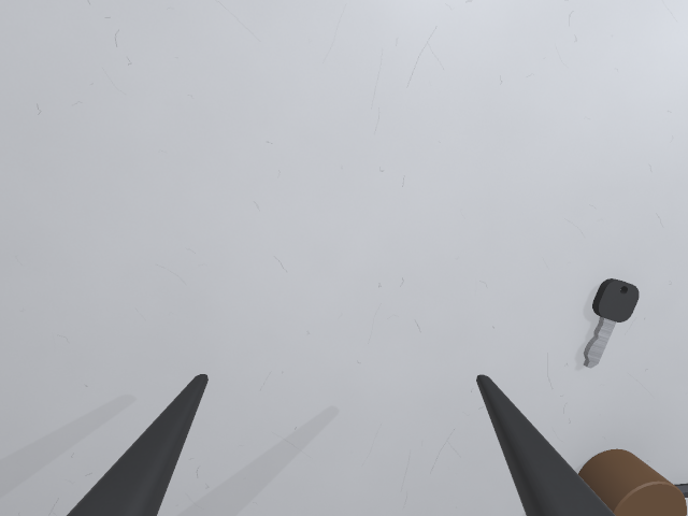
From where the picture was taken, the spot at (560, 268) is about 0.169 m away.
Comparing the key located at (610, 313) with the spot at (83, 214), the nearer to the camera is the spot at (83, 214).
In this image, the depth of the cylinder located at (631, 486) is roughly 0.168 m.
